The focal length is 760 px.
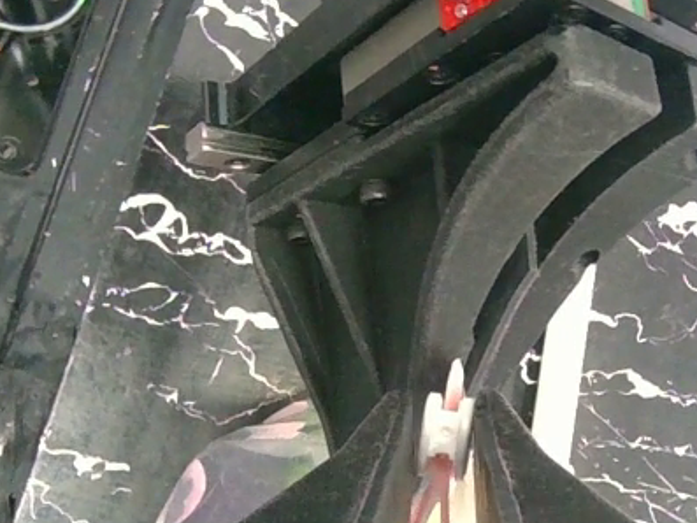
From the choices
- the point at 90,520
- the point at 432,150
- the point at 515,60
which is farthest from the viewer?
the point at 90,520

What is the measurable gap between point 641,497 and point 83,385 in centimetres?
35.0

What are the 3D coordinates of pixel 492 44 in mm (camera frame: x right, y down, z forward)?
(22, -33, 118)

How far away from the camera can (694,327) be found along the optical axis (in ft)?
1.66

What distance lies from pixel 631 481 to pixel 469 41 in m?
0.44

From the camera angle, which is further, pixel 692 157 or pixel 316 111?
pixel 316 111

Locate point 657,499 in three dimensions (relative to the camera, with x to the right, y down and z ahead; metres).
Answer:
(0.208, 0.160, 0.482)

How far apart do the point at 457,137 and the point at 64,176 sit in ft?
1.12

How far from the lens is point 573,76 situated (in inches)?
4.24

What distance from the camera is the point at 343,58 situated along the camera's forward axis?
14.3cm

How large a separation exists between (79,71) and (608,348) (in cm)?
35.9

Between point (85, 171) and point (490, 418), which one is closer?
point (490, 418)

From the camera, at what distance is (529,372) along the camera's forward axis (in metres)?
0.47

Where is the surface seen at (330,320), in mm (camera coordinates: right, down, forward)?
(-4, 14, 178)

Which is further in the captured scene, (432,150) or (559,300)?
(559,300)

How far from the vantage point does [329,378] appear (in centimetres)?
18.0

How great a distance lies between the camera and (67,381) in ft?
1.36

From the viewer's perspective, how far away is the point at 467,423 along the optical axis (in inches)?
5.91

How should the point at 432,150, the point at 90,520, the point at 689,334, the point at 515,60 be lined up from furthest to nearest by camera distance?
the point at 689,334 > the point at 90,520 > the point at 432,150 > the point at 515,60

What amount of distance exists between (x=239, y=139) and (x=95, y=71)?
1.001 ft

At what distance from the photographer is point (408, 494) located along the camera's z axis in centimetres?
14.1

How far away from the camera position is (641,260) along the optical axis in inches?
19.85

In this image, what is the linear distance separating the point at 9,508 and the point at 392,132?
1.147 ft
